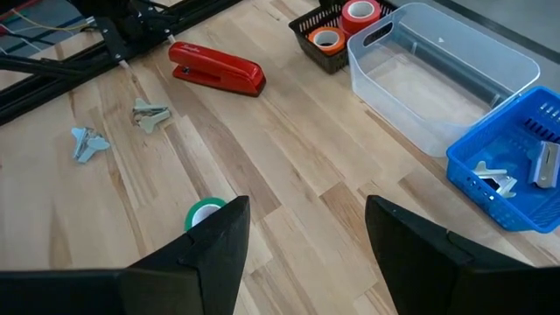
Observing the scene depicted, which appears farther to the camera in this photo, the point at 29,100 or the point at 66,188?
the point at 29,100

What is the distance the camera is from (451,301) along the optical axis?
61 millimetres

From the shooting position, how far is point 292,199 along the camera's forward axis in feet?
1.226

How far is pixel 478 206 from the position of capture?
33.2 centimetres

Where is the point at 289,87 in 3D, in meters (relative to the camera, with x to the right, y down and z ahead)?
(0.007, -0.117, 0.473)

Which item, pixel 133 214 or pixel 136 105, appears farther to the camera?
pixel 136 105

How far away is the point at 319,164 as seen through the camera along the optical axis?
393 millimetres

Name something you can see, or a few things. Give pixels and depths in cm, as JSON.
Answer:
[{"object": "bench", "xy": [289, 166], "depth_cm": 39.9}]

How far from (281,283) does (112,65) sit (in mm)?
537

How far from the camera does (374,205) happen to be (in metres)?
0.097

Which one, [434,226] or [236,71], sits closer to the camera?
[434,226]

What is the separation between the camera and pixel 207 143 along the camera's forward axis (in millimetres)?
440

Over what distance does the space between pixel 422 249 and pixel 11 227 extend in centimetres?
56.7

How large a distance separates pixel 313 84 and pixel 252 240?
268 millimetres

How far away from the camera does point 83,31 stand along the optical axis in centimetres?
66.2

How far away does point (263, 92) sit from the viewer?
1.564ft

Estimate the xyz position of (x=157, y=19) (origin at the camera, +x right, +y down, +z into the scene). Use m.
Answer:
(-0.262, -0.282, 0.571)

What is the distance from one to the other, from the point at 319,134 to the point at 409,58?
20.4 cm
